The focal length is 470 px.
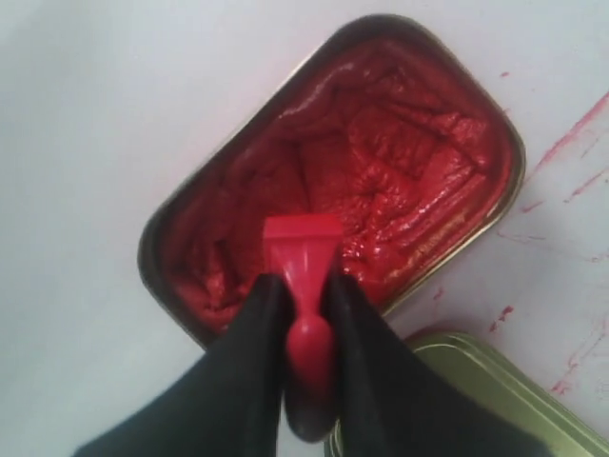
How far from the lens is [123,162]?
18.7 centimetres

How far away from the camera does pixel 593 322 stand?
17.9 centimetres

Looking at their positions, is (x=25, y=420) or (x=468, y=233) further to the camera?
(x=25, y=420)

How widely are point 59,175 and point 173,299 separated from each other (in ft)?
0.228

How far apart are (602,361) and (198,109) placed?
182 millimetres

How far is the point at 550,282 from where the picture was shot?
0.178m

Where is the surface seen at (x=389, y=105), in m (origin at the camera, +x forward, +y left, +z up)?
(0.172, -0.032, 0.038)

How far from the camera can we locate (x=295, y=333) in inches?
3.95

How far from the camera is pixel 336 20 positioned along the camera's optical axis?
174 millimetres

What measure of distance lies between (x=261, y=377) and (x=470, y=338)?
0.423 feet

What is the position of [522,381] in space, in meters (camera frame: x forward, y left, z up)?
(0.183, -0.085, -0.067)

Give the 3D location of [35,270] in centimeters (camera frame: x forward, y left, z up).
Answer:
(19.6, 11.1, -2.6)

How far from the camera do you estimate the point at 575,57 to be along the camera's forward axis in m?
0.169

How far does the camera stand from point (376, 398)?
2.77 inches

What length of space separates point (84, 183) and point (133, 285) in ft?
0.149

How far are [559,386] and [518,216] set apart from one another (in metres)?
0.068

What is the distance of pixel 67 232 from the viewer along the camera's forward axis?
0.193m

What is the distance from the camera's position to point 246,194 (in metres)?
0.177

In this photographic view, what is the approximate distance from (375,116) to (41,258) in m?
0.147
